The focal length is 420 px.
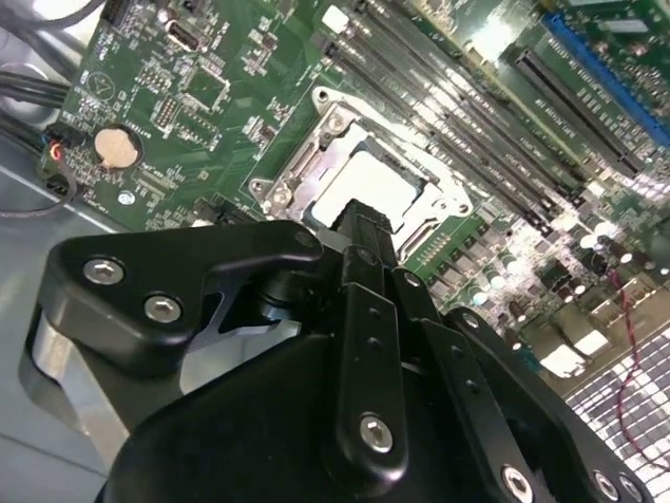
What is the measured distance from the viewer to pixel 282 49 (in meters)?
0.187

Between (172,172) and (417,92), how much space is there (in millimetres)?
128

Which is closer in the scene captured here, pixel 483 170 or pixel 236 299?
pixel 236 299

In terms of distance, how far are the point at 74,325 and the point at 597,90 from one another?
0.754 ft

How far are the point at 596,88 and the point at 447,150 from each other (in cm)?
7.4

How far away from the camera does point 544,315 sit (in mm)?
260

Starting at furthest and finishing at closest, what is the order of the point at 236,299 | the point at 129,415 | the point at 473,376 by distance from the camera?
the point at 236,299 → the point at 473,376 → the point at 129,415

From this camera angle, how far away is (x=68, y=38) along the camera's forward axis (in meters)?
0.197

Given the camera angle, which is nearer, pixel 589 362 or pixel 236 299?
pixel 236 299

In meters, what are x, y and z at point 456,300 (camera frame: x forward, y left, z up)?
(0.255, -0.074, -0.030)

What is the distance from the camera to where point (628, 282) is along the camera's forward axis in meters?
0.233

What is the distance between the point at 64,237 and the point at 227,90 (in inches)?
4.21

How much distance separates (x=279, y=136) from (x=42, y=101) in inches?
4.72

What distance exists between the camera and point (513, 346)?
0.259 metres

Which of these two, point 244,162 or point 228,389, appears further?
point 244,162

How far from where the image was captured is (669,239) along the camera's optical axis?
0.231 meters

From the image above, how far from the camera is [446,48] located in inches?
7.33

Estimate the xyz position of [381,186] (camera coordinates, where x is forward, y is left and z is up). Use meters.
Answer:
(0.211, -0.023, 0.033)

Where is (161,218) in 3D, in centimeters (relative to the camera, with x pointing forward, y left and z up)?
(22.6, 9.4, 1.8)

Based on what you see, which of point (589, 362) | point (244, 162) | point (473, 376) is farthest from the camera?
point (589, 362)

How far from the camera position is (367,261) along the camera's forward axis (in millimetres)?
125

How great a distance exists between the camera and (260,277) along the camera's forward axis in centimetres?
10.7

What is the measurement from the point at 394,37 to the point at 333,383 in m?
0.162
